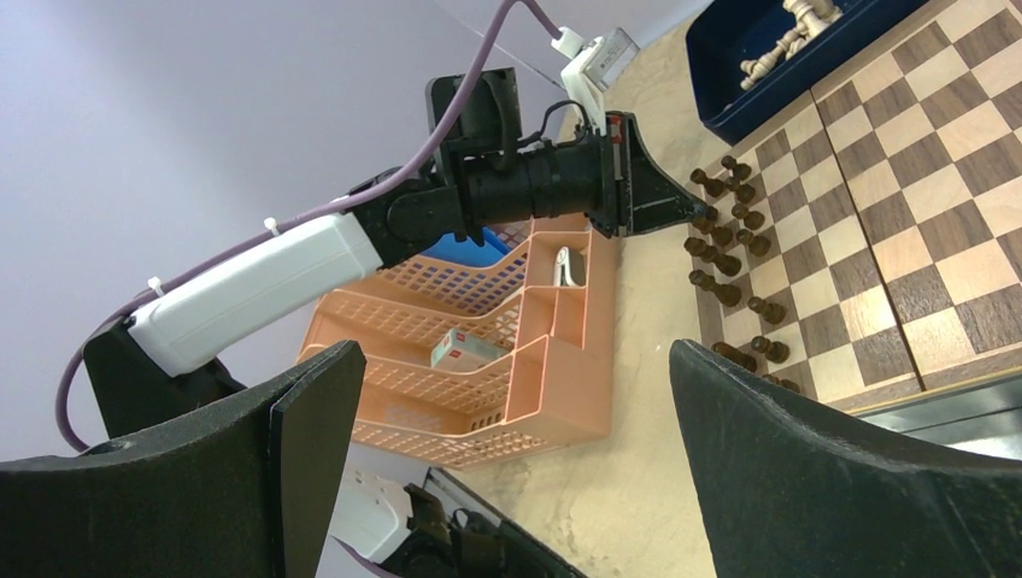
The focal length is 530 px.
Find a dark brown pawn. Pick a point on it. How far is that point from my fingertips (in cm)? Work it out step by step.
Where the fingertips would meet: pixel (515, 351), depth ≈ 15.0 cm
Dark brown pawn: pixel (775, 349), depth ≈ 36.6 cm
Ahead = object depth − fingertip depth = 36.6 − 15.0 = 21.6 cm
Right of the fingertips ≈ 18.0 cm
Down from the fingertips ≈ 2.1 cm
Total distance = √(ahead² + right² + down²) = √(21.6² + 18.0² + 2.1²) = 28.2 cm
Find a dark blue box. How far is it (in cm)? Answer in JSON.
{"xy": [735, 30], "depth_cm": 58.1}
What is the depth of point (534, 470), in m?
0.620
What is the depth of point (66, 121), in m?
0.662
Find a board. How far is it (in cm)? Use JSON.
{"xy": [814, 276], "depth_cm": 37.2}
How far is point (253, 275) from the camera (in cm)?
37.6
